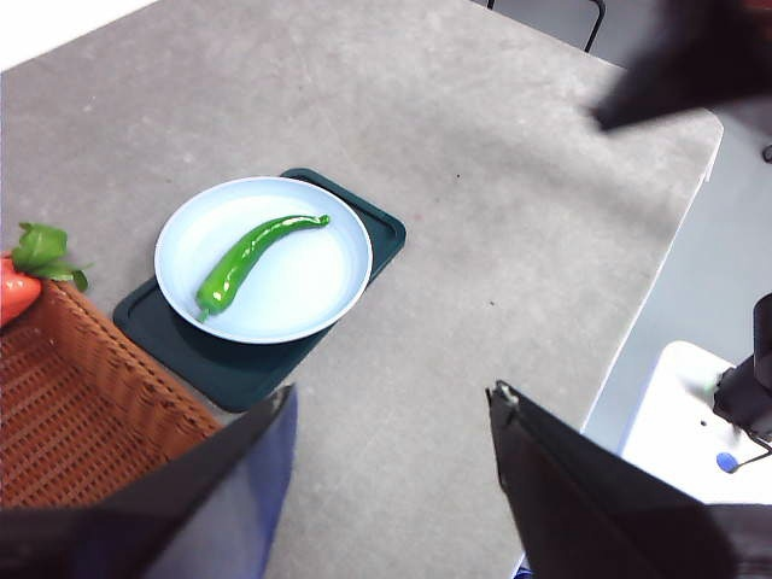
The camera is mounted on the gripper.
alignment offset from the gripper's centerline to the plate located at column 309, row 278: 84 mm left, 106 mm down
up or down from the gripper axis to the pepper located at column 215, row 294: down
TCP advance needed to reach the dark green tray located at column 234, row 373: 301 mm
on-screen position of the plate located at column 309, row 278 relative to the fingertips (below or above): above
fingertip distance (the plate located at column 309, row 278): 417 mm
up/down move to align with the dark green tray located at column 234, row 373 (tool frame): 160 mm down
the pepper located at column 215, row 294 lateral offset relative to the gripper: 161 mm left
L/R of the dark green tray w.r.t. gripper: left
